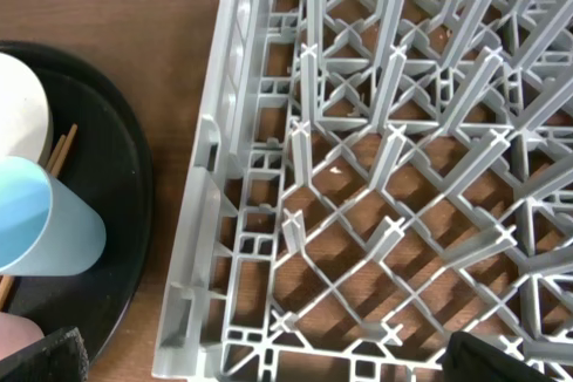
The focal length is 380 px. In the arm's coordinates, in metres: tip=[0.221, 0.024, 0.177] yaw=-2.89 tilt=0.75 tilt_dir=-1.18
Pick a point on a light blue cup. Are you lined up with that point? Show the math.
Light blue cup: pixel (22, 229)
Going straight down, the gripper lands at: (295, 339)
Error right in the picture ≈ -0.201 m
Error up in the picture ≈ 0.077 m
Picture right, in the arm's axes = (cos(yaw), sin(yaw)) = (cos(-2.89), sin(-2.89)) = (-0.969, -0.249)
Picture up, in the arm's axes = (-sin(yaw), cos(yaw)) = (0.249, -0.969)
Move = error right · picture right + error up · picture up = -0.201 · (-0.969, -0.249) + 0.077 · (0.249, -0.969) = (0.214, -0.025) m
New position = tip + move = (0.221, 0.024) + (0.214, -0.025) = (0.435, -0.001) m
Length of the move = √(0.214² + (-0.025)²) = 0.215 m
Lined up (within 0.02 m)? 0.215 ≥ 0.02, so no
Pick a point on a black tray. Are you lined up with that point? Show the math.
Black tray: pixel (82, 300)
Going straight down, the gripper lands at: (295, 339)
Error right in the picture ≈ -0.168 m
Error up in the picture ≈ 0.027 m
Picture right, in the arm's axes = (cos(yaw), sin(yaw)) = (cos(-2.89), sin(-2.89)) = (-0.969, -0.249)
Picture up, in the arm's axes = (-sin(yaw), cos(yaw)) = (0.249, -0.969)
Move = error right · picture right + error up · picture up = -0.168 · (-0.969, -0.249) + 0.027 · (0.249, -0.969) = (0.170, 0.016) m
New position = tip + move = (0.221, 0.024) + (0.170, 0.016) = (0.391, 0.040) m
Length of the move = √(0.170² + 0.016²) = 0.171 m
Lined up (within 0.02 m)? 0.171 ≥ 0.02, so no
